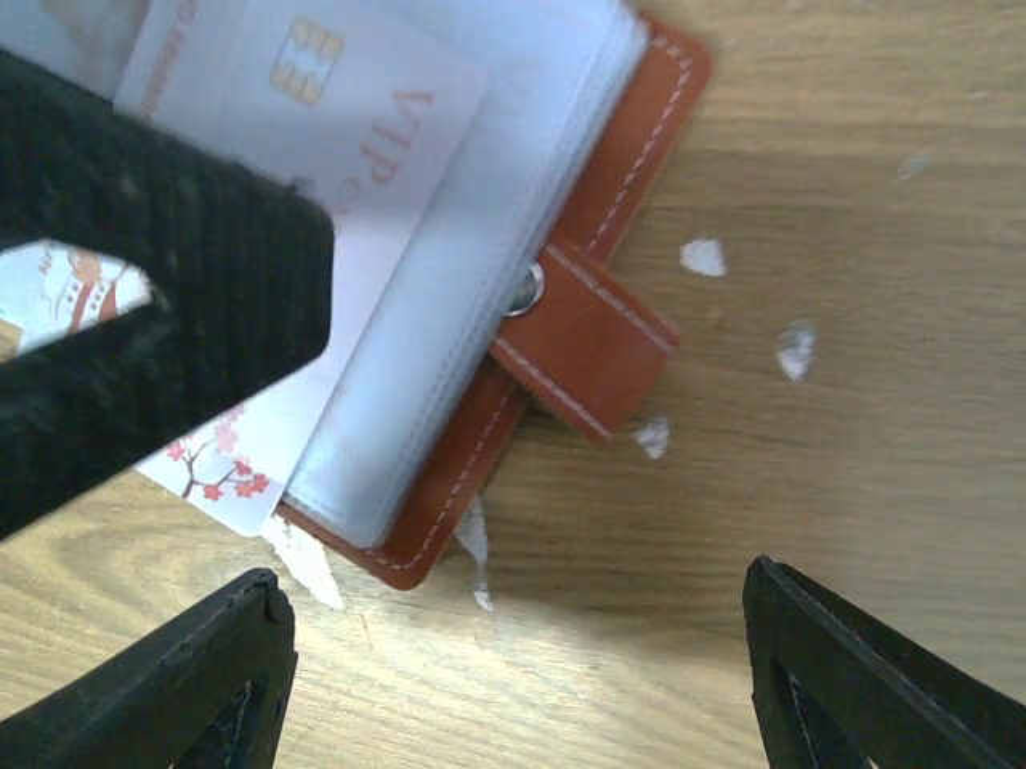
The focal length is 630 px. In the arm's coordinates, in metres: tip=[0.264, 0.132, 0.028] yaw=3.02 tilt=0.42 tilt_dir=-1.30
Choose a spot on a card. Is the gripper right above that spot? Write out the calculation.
Card: pixel (306, 130)
Where the gripper would land: (535, 562)
Error right in the image ≈ -0.033 m
Error up in the image ≈ 0.074 m
Image right, in the arm's axes = (cos(yaw), sin(yaw)) = (cos(3.02), sin(3.02)) = (-0.993, 0.121)
Image up, in the arm's axes = (-sin(yaw), cos(yaw)) = (-0.121, -0.993)
Move = error right · image right + error up · image up = -0.033 · (-0.993, 0.121) + 0.074 · (-0.121, -0.993) = (0.024, -0.077) m
Target = tip + move = (0.264, 0.132) + (0.024, -0.077) = (0.288, 0.055) m
Length of the move = √(0.024² + (-0.077)²) = 0.081 m
Lined up (within 0.02 m)? 0.081 ≥ 0.02, so no
